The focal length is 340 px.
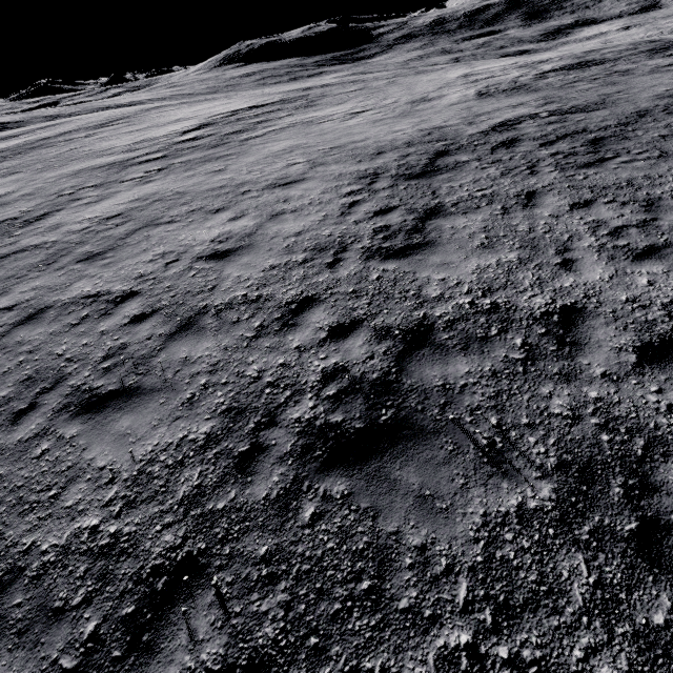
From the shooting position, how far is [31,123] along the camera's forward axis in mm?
70062

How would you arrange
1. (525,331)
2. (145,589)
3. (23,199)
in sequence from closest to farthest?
(145,589) < (525,331) < (23,199)

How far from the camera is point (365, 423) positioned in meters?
4.26

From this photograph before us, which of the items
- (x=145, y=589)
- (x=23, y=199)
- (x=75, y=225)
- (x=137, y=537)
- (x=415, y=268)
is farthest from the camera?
(x=23, y=199)

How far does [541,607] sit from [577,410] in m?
2.09

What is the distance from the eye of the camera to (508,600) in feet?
9.71

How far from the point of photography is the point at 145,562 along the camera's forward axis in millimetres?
3604

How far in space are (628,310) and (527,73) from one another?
2347 centimetres

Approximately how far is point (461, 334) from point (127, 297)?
6.80 metres

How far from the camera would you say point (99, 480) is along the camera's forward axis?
4.35 m

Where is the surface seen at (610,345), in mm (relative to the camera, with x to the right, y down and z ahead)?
(3593, 117, 4414)

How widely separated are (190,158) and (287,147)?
510 cm

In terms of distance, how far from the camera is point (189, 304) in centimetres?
665

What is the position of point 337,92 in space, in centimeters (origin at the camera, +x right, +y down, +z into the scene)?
(4, -1949, 2683)

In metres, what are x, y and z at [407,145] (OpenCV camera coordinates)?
(2.47, -6.65, 11.73)

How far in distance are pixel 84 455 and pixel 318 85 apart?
1554 inches

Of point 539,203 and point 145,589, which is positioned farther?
point 539,203

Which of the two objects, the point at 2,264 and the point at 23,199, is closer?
the point at 2,264

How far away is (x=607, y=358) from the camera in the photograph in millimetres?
4305

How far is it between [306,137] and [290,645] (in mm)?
17024

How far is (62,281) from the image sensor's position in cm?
839

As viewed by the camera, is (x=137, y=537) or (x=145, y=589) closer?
(x=145, y=589)

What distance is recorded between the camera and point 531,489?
11.5 feet
